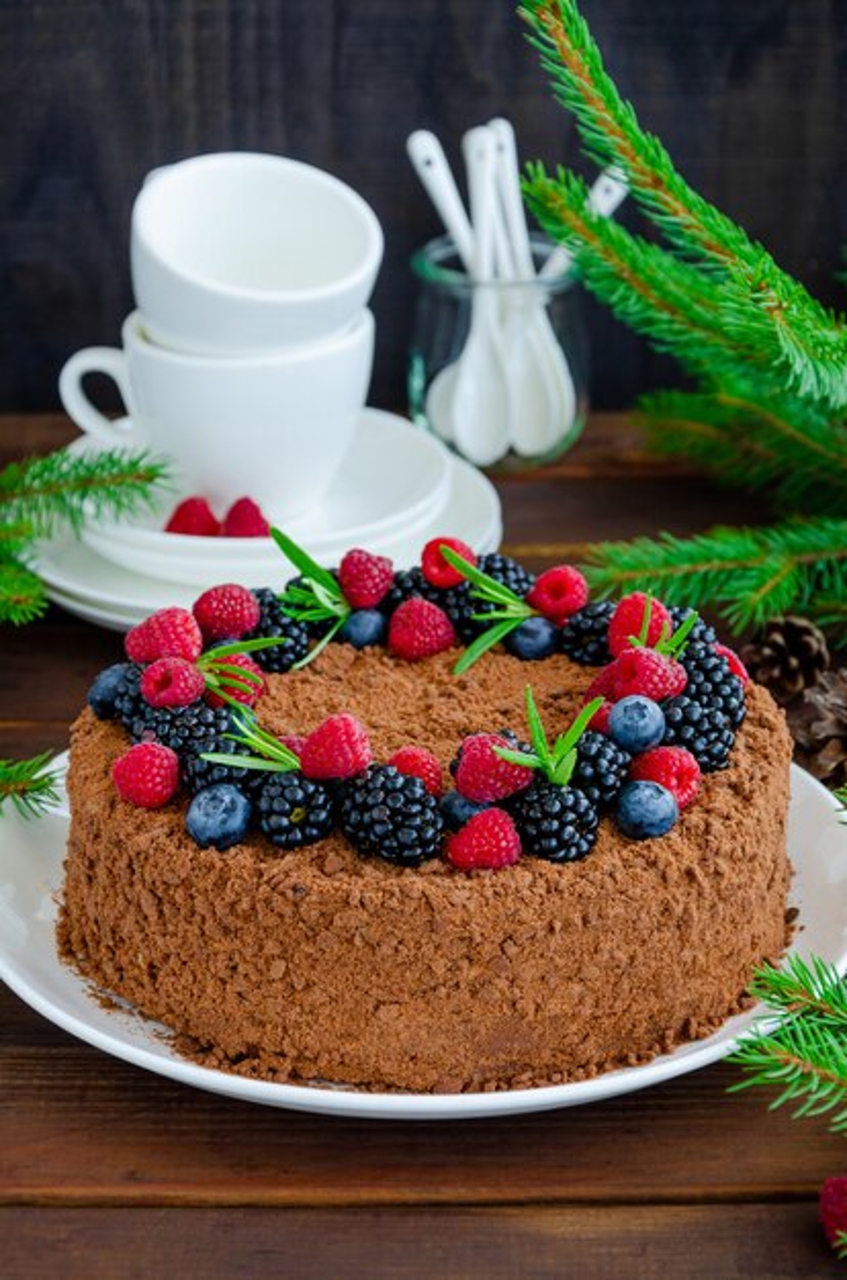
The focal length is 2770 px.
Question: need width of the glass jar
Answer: 6.7 cm

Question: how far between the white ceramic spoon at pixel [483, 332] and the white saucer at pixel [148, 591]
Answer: 18.5 cm

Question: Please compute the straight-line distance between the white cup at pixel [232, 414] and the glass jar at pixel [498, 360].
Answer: 13.4 cm

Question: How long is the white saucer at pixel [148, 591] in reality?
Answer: 15.1 cm

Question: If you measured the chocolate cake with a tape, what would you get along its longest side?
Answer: 18.2 cm

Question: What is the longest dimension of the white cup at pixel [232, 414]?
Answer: 9.9 cm

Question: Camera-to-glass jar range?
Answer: 101.3 cm

